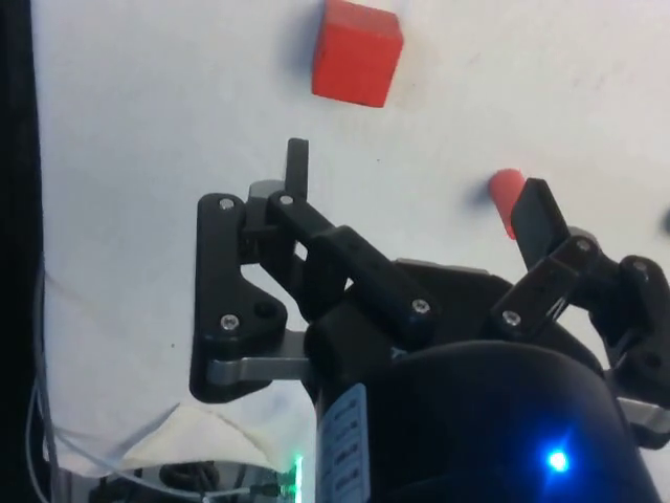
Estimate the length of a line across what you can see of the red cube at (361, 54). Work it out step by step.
Physical size ≈ 5.4 cm
Opposite edges: (316, 45), (397, 62)
Size in the image = √((397 − 316)² + (62 − 45)²) = 83 px
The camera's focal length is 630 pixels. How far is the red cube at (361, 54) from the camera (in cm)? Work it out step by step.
Depth = focal length × physical size / size in the image = 630 × 5.4 / 83 = 41.0 cm
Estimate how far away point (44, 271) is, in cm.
58.2
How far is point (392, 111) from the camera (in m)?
0.492
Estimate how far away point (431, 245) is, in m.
0.573
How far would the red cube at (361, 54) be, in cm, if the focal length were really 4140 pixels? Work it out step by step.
Depth = focal length × physical size / size in the image = 4140 × 5.4 / 83 = 269.3 cm
